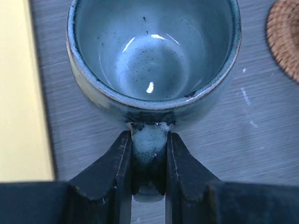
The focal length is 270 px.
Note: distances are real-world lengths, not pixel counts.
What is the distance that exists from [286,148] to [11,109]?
0.251 meters

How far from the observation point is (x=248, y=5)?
263 millimetres

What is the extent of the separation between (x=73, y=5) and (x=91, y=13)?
0.050 feet

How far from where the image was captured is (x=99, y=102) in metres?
0.127

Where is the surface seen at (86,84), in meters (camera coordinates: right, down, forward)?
(-0.028, -0.012, 0.121)

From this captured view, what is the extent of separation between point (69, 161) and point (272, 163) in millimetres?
181

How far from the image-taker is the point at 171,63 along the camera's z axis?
163 mm

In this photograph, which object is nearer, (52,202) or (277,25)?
(52,202)

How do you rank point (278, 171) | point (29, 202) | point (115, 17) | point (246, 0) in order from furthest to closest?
point (246, 0) → point (278, 171) → point (115, 17) → point (29, 202)

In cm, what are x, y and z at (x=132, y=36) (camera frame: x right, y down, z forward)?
(-1.0, -4.5, 16.1)

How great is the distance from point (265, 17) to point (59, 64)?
0.666ft

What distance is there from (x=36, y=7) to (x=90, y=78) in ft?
0.631

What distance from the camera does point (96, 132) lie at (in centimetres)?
24.6

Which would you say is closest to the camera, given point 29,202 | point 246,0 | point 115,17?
point 29,202

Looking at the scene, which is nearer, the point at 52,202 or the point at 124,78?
the point at 52,202

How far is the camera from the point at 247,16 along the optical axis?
0.261 m

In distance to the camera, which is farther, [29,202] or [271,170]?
[271,170]

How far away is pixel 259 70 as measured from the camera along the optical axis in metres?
0.253

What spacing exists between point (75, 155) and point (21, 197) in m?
0.218

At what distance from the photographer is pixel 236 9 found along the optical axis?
0.121 meters

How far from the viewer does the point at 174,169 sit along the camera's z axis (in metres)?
0.093

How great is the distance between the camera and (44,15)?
26.4 centimetres

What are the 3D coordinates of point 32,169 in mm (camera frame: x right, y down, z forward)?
(-103, 51, 239)
